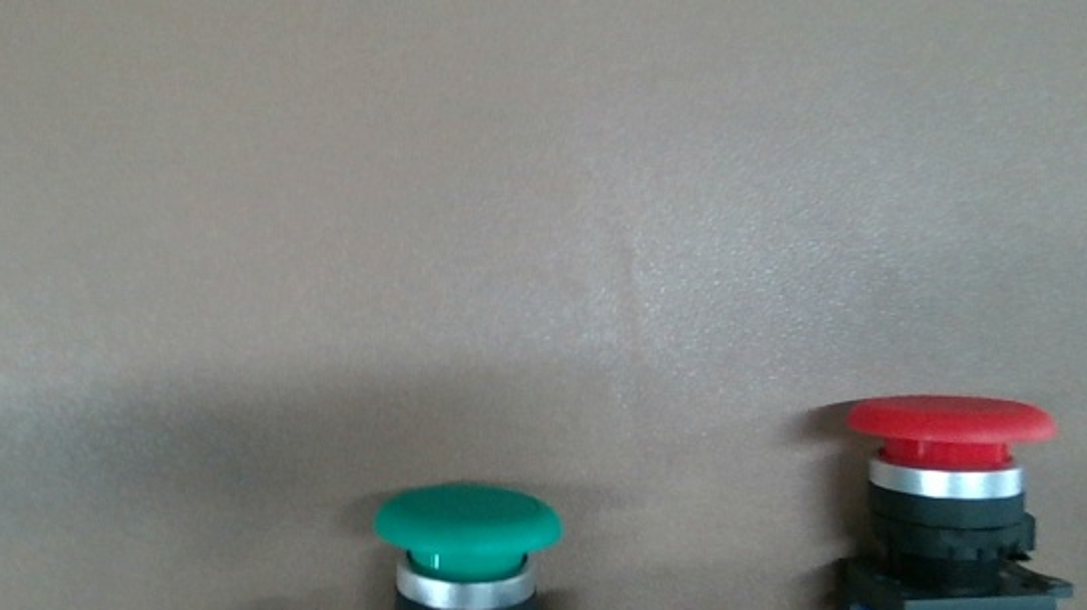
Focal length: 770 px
Looking at this picture, how long is the green-capped button seen at (x=465, y=521)? Give it in meters.
0.038 m

From the camera, how far is the green-capped button seen at (x=465, y=521)? Give it in meters.
0.156 m

How far is the green-capped button seen at (x=465, y=521) away from the red-capped button seen at (x=950, y=421)? Give it in meters.
0.100 m

